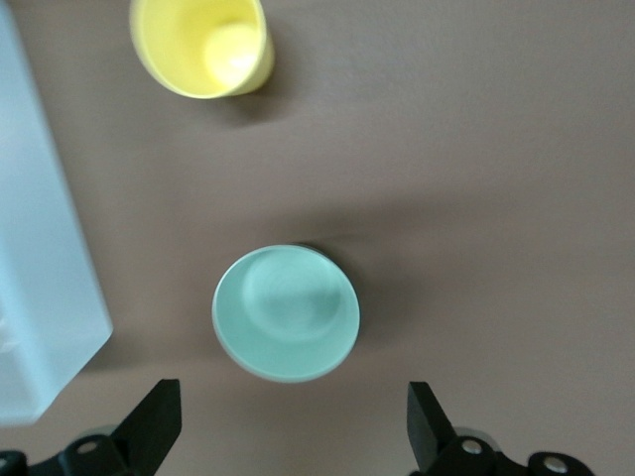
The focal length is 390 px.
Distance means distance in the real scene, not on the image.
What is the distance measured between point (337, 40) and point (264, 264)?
0.19m

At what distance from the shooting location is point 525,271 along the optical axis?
0.33 m

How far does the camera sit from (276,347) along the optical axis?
0.36 m

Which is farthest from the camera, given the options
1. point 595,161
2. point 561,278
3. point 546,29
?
point 561,278

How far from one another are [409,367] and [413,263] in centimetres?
10.5

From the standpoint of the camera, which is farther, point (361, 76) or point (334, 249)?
point (334, 249)

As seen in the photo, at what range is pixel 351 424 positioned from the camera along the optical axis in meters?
0.39

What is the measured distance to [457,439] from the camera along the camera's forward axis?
0.356 feet

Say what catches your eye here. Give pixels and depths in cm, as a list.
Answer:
- bowl [286, 313]: 36.1 cm

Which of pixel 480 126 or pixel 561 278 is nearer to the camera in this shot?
pixel 480 126

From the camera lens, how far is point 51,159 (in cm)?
32.7

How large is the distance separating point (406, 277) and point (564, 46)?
0.21 metres

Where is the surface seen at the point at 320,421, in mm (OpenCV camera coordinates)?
(0, 183, 391)

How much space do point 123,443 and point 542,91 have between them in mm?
339

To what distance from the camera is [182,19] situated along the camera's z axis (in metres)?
0.26

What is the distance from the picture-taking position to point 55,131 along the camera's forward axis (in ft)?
1.07

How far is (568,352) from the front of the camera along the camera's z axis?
1.151 ft

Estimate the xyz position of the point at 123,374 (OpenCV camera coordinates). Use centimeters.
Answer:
(-20.2, 13.5, 39.1)
